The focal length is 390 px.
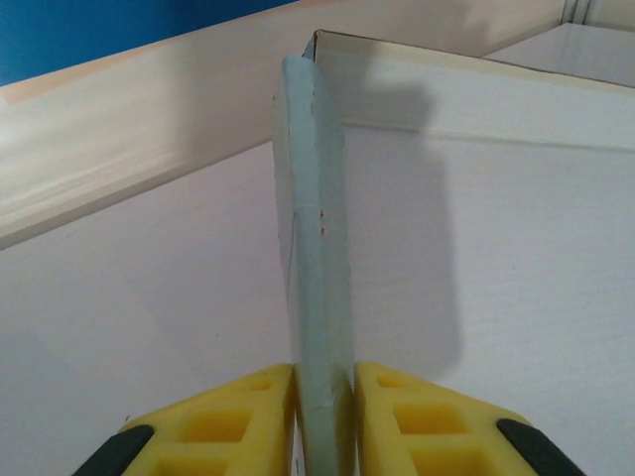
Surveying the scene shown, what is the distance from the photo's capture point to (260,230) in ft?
1.116

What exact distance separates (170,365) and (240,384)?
19.6cm

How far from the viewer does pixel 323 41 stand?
0.090 meters

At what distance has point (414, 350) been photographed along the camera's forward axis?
0.114m

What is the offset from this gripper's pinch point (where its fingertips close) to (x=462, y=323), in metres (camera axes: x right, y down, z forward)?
(0.044, -0.008, 0.029)

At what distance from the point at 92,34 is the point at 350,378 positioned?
0.409 meters

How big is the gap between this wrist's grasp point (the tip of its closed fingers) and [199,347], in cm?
18.6

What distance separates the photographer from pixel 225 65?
0.427 metres

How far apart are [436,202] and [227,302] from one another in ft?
0.645

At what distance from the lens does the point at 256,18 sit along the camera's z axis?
1.369ft

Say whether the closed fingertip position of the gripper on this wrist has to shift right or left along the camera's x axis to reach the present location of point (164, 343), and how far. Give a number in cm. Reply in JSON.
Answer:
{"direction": "left", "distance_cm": 10.6}

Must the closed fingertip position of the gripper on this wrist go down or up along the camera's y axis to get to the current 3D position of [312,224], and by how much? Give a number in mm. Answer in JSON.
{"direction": "up", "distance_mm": 37}

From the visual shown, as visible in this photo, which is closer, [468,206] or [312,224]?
[312,224]

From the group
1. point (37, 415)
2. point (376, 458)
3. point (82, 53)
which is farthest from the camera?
point (82, 53)

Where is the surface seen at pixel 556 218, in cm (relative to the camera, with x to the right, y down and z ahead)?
(8.8, -0.7, 14.3)

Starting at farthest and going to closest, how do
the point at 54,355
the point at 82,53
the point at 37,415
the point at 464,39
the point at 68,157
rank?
the point at 464,39, the point at 68,157, the point at 82,53, the point at 54,355, the point at 37,415

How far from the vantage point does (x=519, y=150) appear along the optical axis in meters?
0.141

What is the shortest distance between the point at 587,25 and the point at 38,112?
31.33 inches

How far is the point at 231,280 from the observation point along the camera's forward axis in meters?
0.300

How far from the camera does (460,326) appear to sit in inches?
4.79

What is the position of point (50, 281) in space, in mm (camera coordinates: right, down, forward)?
(-231, 38, 333)

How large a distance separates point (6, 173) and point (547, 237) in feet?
1.499

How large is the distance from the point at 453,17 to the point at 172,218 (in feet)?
1.547

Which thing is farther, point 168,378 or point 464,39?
point 464,39

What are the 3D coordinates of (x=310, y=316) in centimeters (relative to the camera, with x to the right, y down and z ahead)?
(-0.1, 1.4, 7.1)

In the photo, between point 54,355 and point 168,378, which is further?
point 54,355

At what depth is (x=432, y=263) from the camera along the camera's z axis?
0.123 metres
